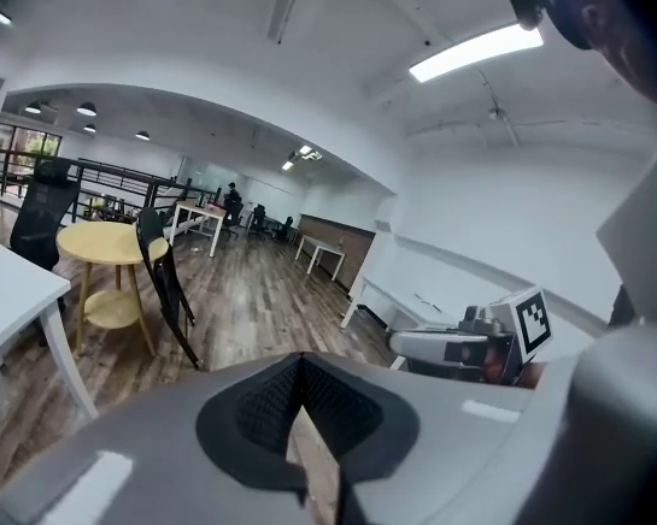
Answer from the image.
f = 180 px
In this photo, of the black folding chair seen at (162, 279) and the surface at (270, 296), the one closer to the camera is the black folding chair seen at (162, 279).
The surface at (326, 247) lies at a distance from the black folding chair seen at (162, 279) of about 3.70 m.
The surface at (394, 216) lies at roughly 3.02 m from the camera.
